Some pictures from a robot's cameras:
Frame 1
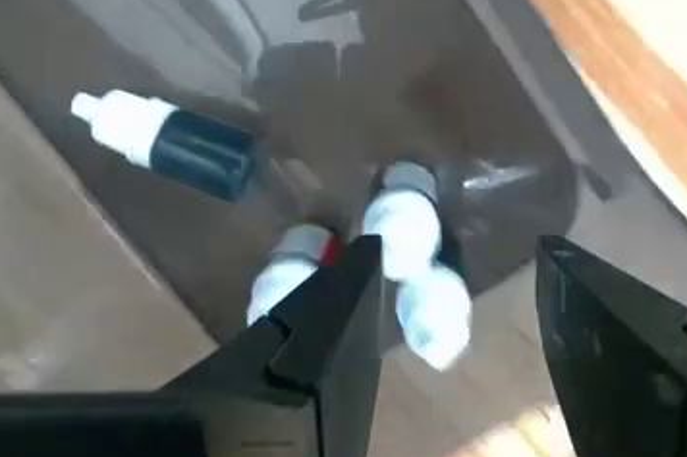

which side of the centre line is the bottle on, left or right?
left
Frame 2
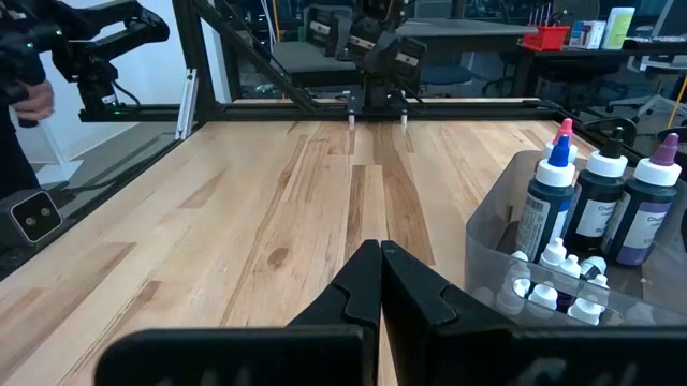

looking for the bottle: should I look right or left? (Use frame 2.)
right
